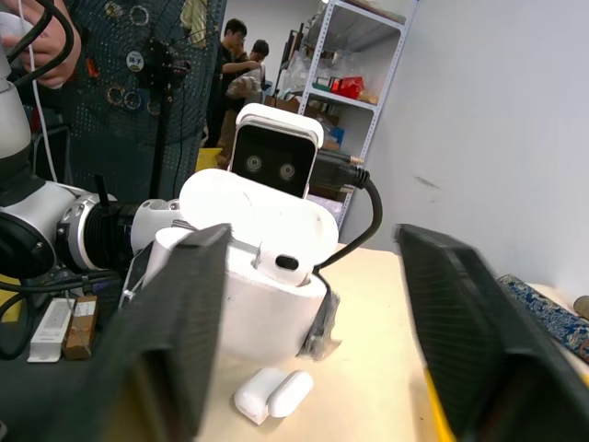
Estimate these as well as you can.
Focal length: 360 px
Point to any case.
=> 262,277
